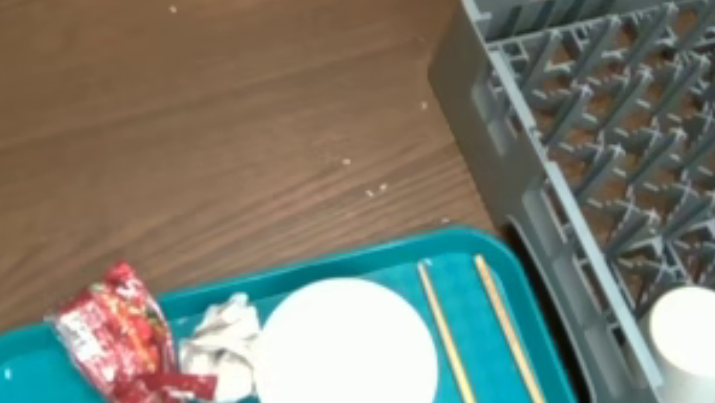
measured depth of the surface at <276, 305> (mm) = 576
depth to the red wrapper located at <131, 363> (mm) = 523
the white tissue located at <221, 339> depth (mm) = 527
camera-to-surface at <392, 155> distance (mm) = 643
camera range to the surface at <206, 153> (mm) = 628
depth at the surface at <39, 228> (mm) = 587
sensor-to-surface at <469, 339> distance (mm) = 579
